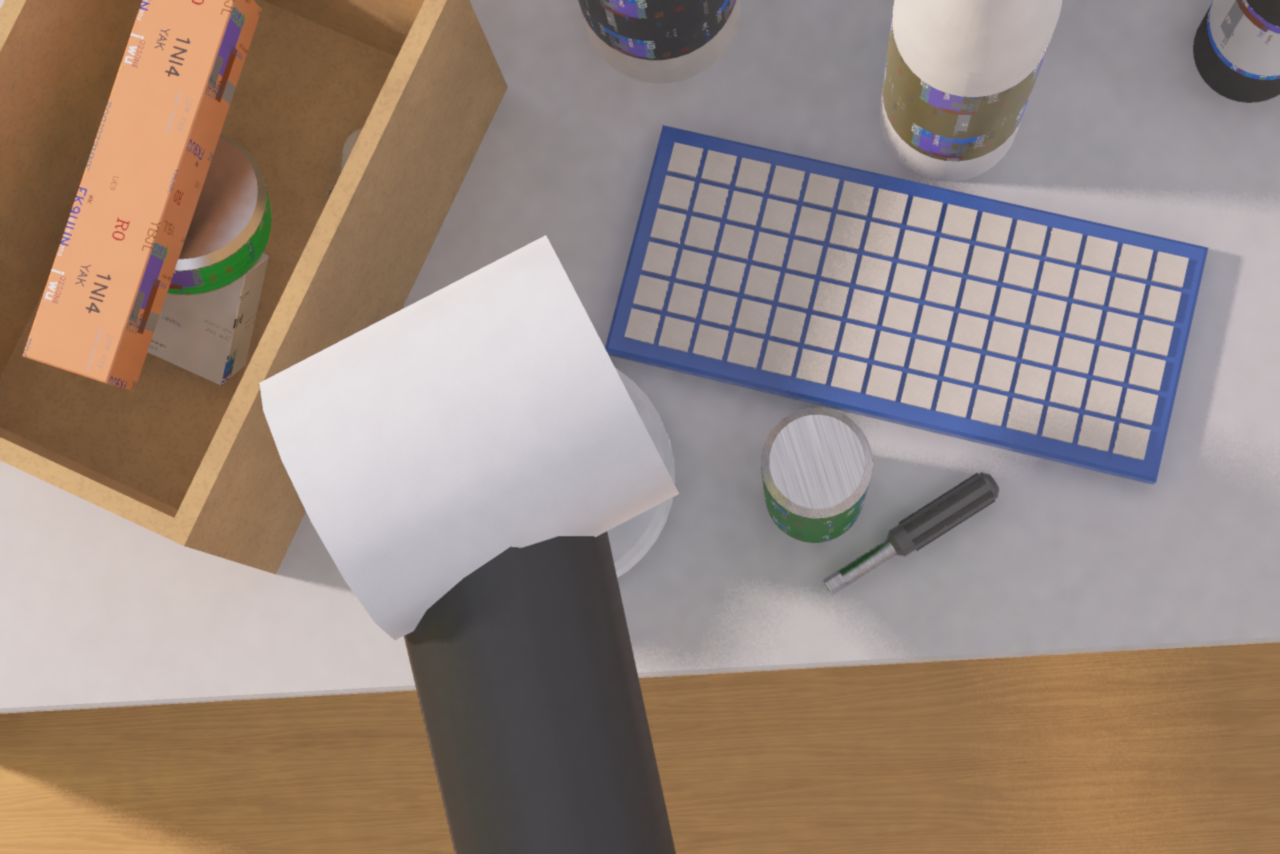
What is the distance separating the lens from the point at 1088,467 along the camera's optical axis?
3.545 feet

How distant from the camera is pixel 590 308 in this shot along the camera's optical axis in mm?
1122

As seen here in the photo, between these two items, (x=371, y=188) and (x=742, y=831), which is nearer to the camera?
(x=371, y=188)

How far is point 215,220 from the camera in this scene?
104.2 centimetres

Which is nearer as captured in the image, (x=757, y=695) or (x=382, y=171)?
(x=382, y=171)

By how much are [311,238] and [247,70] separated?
0.232m

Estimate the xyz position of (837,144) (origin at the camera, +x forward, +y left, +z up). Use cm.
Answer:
(112.6, -10.9, 15.6)

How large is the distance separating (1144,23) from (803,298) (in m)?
0.245

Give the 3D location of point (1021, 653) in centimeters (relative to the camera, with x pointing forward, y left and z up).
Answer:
(107.8, -20.1, -12.0)

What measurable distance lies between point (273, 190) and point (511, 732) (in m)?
0.555

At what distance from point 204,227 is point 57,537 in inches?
8.22

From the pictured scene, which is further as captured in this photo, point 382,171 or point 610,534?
point 610,534

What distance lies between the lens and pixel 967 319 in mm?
1088

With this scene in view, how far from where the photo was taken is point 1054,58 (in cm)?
112.4

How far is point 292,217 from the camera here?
1140 mm

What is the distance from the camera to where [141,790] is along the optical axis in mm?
1827

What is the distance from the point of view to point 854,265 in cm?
109.7
